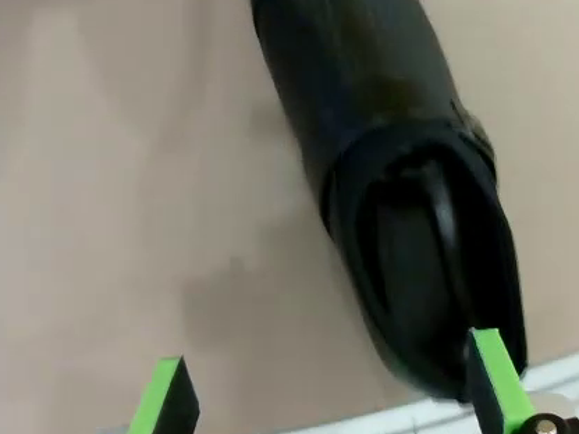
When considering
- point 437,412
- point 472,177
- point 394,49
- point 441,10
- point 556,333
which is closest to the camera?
point 472,177

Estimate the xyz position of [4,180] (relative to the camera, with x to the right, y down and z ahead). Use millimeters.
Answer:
(-171, -22, 271)

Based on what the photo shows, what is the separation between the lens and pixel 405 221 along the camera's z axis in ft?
0.62

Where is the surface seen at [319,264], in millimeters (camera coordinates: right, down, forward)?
(16, 26, 277)

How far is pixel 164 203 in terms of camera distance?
0.27 meters

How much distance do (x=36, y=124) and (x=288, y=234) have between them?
6.30 inches

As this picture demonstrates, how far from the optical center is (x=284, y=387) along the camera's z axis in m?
0.29

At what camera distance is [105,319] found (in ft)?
0.92

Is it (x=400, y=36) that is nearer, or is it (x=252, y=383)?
(x=400, y=36)

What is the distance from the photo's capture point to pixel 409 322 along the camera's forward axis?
194mm

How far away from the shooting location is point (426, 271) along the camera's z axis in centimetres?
19.1

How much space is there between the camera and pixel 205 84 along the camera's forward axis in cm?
26.5

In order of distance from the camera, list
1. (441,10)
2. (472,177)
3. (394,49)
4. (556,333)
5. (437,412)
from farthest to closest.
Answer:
1. (437,412)
2. (556,333)
3. (441,10)
4. (394,49)
5. (472,177)

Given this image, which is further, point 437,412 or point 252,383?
point 437,412

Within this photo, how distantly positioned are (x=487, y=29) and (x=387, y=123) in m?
0.13

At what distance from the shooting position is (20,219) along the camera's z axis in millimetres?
273

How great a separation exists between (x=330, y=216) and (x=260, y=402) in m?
0.15

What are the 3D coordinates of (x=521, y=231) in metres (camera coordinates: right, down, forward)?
(0.136, 0.009, 0.276)

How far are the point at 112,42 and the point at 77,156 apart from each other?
0.07m

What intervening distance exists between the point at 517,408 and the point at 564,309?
0.714 ft

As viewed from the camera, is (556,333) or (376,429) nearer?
(556,333)

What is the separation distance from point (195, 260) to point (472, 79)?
18.6cm

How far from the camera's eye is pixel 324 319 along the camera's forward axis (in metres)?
0.28
